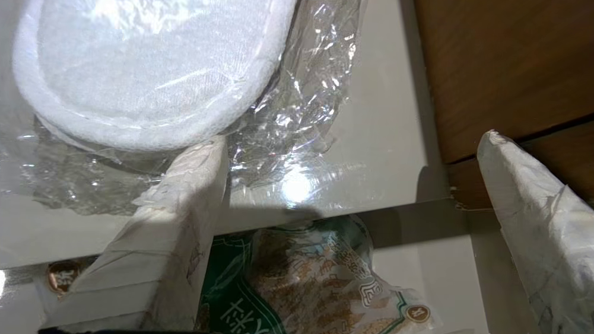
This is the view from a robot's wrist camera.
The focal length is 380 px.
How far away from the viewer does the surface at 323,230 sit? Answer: 33.3 cm
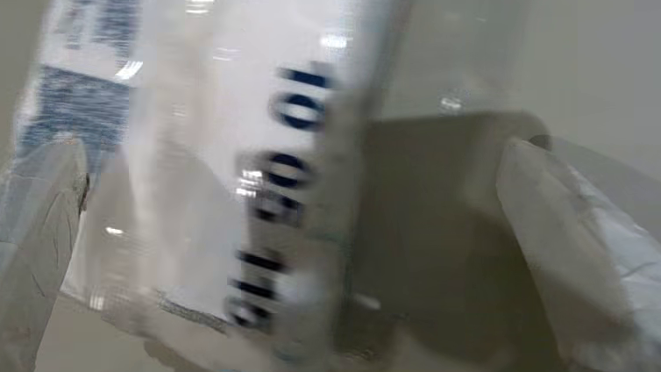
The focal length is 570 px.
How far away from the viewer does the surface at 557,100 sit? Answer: 15.3 cm
